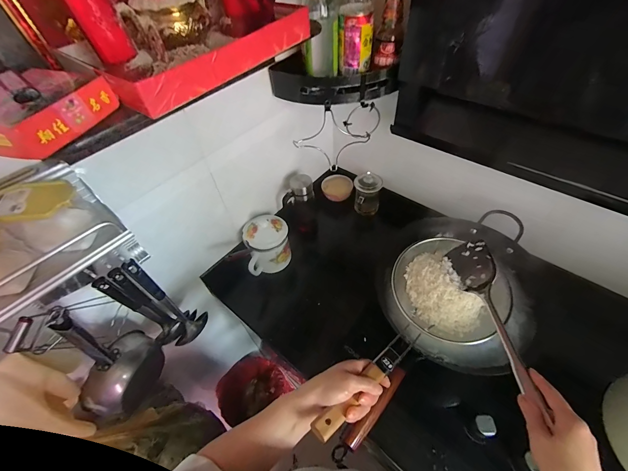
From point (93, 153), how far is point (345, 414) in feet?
1.801

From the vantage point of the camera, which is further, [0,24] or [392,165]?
[392,165]

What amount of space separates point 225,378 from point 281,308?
0.439 m

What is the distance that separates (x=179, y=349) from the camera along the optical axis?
100.6 cm

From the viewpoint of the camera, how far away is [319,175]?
3.310ft

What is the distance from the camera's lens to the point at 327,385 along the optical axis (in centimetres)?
39.2

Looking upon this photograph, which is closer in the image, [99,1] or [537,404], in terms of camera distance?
[99,1]

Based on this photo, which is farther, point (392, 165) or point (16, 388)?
point (392, 165)

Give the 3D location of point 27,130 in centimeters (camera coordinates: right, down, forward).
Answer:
(-27.8, -10.2, 28.3)

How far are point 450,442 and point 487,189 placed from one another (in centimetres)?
72.4

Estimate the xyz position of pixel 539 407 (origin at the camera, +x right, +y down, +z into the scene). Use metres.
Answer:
(0.287, 0.219, 0.372)

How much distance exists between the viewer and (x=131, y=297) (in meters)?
0.521

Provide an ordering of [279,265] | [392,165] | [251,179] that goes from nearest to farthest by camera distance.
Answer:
1. [251,179]
2. [279,265]
3. [392,165]

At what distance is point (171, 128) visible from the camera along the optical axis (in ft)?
1.781

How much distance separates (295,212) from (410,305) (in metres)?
0.510

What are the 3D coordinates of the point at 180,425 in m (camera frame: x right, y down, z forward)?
(-0.315, 0.449, 0.691)

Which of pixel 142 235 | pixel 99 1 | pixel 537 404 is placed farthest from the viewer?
pixel 142 235

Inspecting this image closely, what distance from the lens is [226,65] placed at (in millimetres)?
371

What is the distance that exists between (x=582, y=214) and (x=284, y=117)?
3.057 feet

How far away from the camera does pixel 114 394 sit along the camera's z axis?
54.5 cm

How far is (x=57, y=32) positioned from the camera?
1.320 ft

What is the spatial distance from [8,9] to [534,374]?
2.693 feet

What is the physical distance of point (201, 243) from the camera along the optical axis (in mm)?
770
